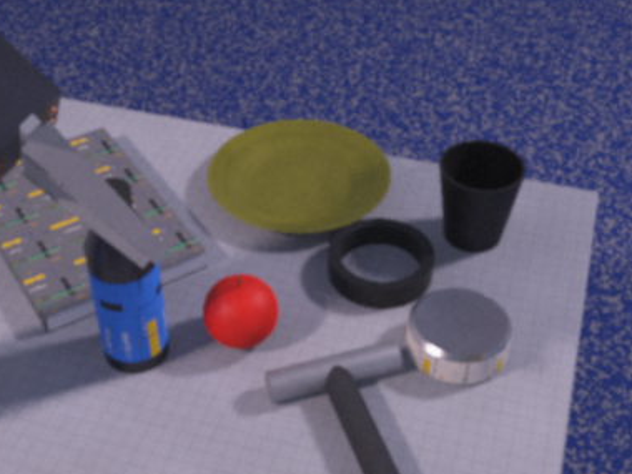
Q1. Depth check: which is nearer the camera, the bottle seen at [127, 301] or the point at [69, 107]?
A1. the bottle seen at [127, 301]

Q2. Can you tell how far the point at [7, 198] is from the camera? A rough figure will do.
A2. about 967 millimeters

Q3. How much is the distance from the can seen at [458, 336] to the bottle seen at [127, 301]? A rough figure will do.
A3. about 268 millimeters

